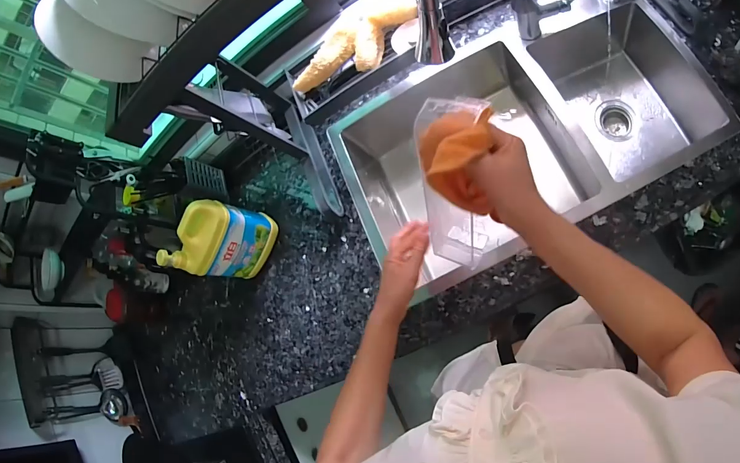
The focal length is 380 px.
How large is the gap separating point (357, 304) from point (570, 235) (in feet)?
1.58

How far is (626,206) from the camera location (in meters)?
0.53

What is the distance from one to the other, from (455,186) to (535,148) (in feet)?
1.68

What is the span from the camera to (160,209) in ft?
2.67

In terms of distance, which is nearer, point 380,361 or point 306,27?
point 380,361

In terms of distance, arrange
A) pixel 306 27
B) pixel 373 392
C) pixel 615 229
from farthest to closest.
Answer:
pixel 306 27, pixel 615 229, pixel 373 392

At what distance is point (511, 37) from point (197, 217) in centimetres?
71.4

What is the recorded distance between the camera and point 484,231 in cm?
59.4

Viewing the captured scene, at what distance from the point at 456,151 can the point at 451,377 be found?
1.065ft

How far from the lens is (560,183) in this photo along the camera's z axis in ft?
2.52

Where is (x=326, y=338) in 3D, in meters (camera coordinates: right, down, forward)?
(-0.093, 0.219, 0.755)

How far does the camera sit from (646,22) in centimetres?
56.1

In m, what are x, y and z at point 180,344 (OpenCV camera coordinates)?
(-0.581, 0.322, 0.988)

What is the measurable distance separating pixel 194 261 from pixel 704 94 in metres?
1.08

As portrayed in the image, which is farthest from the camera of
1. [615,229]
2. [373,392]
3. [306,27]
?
[306,27]

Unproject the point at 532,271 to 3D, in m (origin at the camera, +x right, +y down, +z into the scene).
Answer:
(0.276, 0.067, 0.597)

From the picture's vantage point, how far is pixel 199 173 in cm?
76.0

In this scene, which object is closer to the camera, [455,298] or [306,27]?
[455,298]

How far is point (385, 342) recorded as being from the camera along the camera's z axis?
49.6cm

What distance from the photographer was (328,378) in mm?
744

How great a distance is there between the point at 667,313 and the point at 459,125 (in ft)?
0.94

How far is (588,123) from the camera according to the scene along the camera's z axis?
76.5 cm
